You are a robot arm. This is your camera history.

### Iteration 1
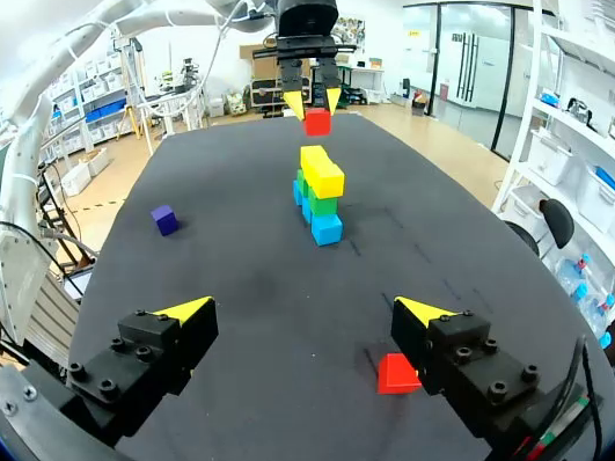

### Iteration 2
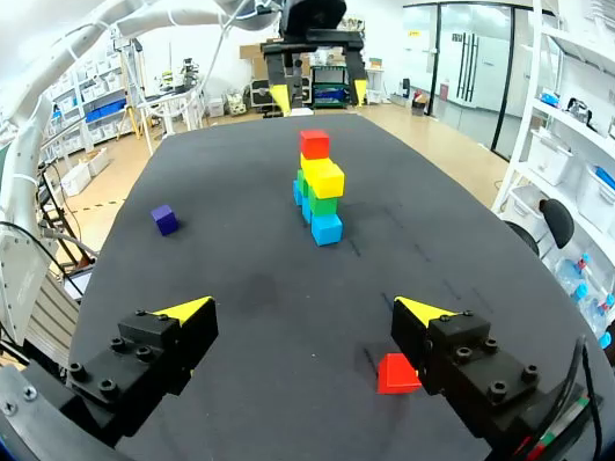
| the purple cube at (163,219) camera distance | 31 centimeters |
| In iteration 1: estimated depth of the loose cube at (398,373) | 16 centimeters |
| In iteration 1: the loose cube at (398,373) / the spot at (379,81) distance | 519 centimeters |
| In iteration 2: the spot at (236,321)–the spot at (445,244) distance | 28 centimeters |
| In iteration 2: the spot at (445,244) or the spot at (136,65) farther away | the spot at (136,65) |
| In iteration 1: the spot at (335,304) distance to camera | 25 centimeters |
